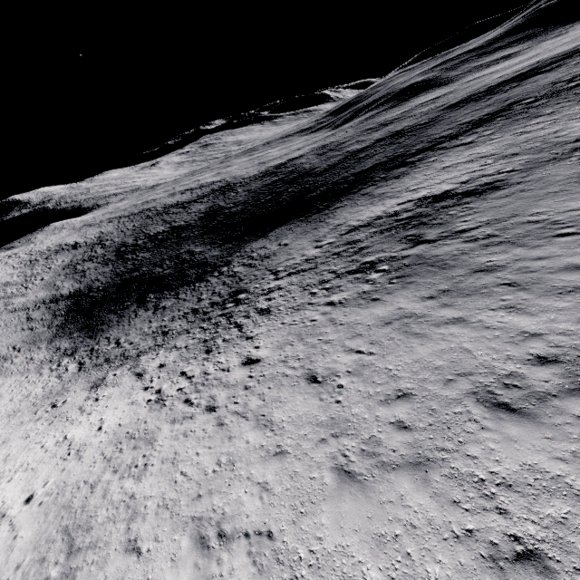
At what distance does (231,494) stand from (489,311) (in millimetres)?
10320

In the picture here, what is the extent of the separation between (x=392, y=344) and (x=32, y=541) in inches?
574

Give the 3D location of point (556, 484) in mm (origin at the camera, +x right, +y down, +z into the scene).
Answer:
(4975, 3624, 5406)

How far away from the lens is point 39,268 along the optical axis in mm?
66688

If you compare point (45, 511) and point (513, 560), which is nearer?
point (513, 560)

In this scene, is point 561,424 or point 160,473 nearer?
point 561,424

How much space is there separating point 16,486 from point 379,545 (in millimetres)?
18162

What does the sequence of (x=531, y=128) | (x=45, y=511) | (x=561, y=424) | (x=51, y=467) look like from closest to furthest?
(x=561, y=424)
(x=45, y=511)
(x=51, y=467)
(x=531, y=128)

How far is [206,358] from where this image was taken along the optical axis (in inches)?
739

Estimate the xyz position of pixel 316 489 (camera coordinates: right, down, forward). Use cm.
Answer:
(68, 506, 734)

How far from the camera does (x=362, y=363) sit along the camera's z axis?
1091cm

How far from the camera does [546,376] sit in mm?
7324

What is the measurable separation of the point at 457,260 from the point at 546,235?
3477 millimetres

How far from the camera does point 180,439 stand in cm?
1196

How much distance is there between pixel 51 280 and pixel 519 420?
76989mm

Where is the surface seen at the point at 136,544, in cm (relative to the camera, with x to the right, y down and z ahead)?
(-435, 719, 820)

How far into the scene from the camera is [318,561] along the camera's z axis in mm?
5945

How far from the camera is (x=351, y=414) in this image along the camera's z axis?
903 centimetres

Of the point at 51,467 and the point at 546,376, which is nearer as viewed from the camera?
the point at 546,376

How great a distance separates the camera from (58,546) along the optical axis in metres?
9.40

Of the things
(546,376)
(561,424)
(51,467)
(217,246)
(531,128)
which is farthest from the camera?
(217,246)

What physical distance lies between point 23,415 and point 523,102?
60103 millimetres

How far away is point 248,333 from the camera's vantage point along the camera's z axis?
1883cm
